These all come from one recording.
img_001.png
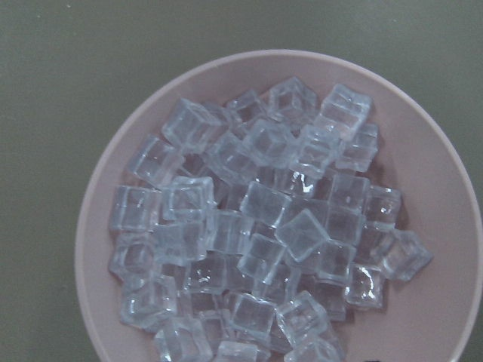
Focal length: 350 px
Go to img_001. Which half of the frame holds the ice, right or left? Left.
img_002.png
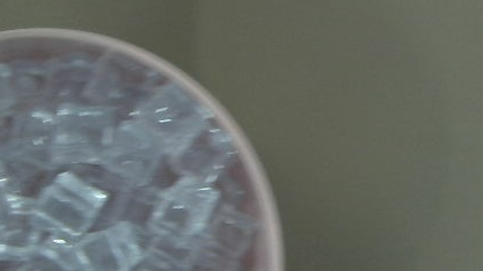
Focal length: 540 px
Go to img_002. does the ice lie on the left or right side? Left.
